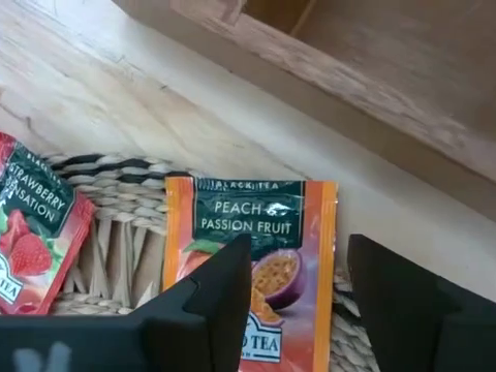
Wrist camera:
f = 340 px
What is the remaining forward travel for the fingers to reach the strawberry sachet located at (25, 233)? Tell me briefly.
Approx. 34mm.
From the jaws, how far left or right is the strawberry sachet located at (25, 233)? Tell me briefly.
Something like 118mm to the left.
